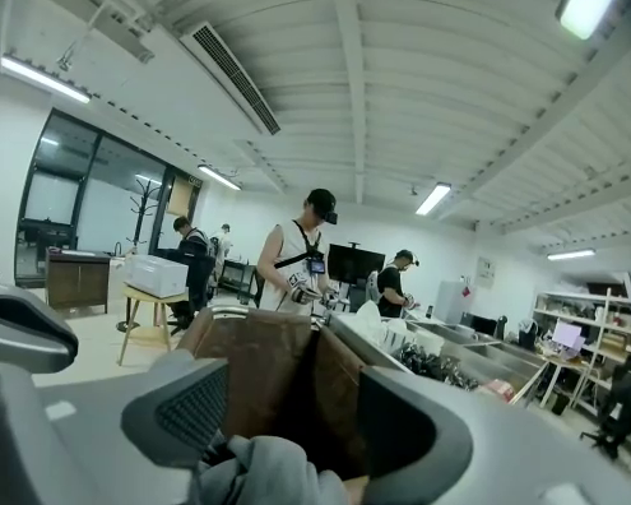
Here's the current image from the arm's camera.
Operator: Quick one: depth of point (383, 415)? Use cm.
Robot: Around 6.7 cm
Operator: what depth is point (287, 235) at
Use cm.
Robot: Around 100.1 cm
Operator: What's the depth to point (279, 305)? Use cm.
Robot: Around 97.2 cm
